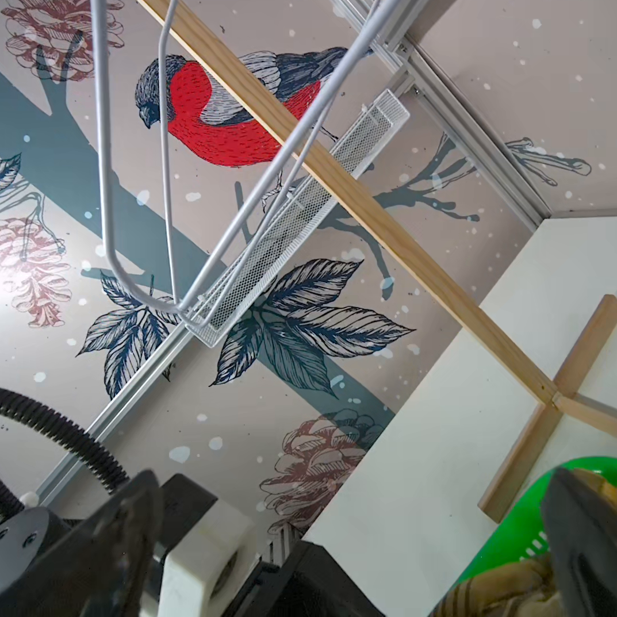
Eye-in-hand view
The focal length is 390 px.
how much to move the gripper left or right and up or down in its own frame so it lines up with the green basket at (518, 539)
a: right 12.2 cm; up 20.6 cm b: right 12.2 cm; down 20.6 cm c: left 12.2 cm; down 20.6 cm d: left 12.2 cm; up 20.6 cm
b
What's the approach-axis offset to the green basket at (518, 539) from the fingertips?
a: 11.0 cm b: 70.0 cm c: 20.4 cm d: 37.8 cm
a
